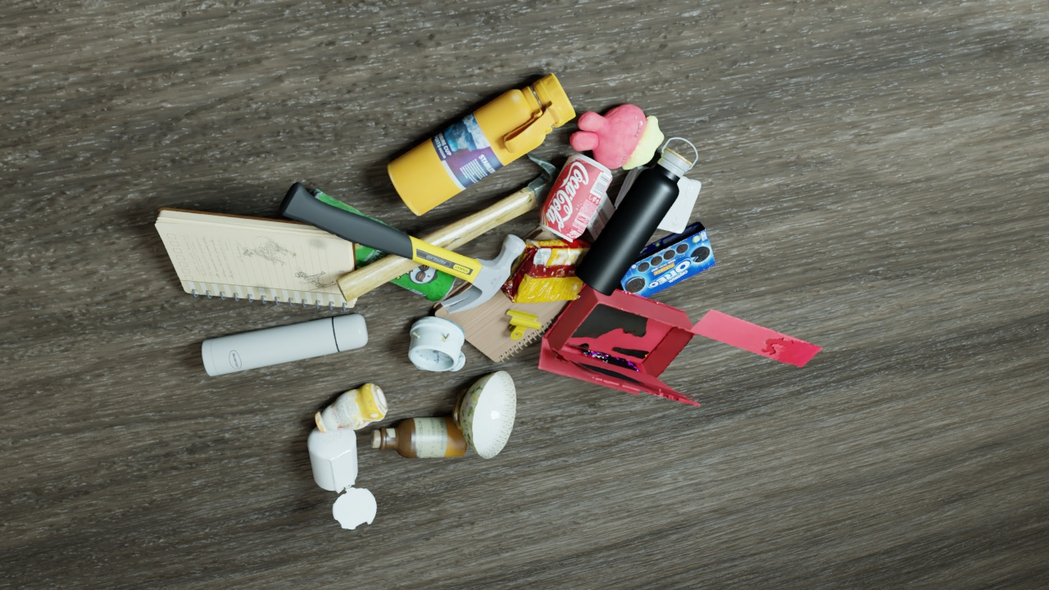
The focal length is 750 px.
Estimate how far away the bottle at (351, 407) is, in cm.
118.8
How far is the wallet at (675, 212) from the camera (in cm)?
107.8
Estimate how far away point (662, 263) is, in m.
1.151
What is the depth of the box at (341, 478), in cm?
123.1
